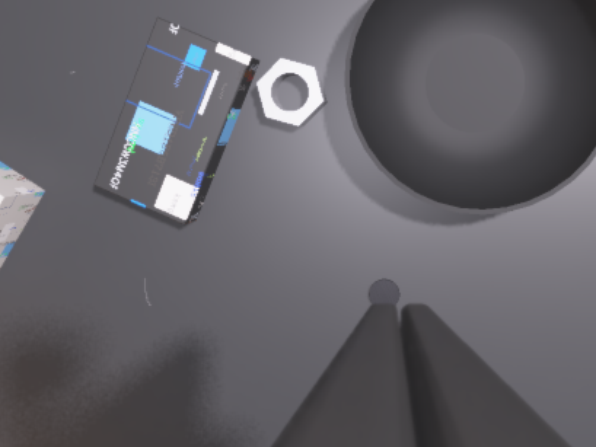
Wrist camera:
- What's the depth to the spot at pixel <214, 175>?
- 0.453 meters
- How far does the camera sit from the coin at <383, 291>?
- 0.441 meters
- What's the depth to the nut at <274, 82>?
- 0.420 meters
- Give me the depth of the box at <175, 121>.
- 0.427 meters
- Measure the straight-line distance from the bowl at <484, 74> to the nut at <274, 82>.
- 0.136 meters
- Which of the spot at pixel <230, 425> and the bowl at <484, 74> is the camera farther from?
- the spot at pixel <230, 425>
- Which has the larger depth value, the spot at pixel <585, 89> or the spot at pixel <37, 236>?
- the spot at pixel <37, 236>
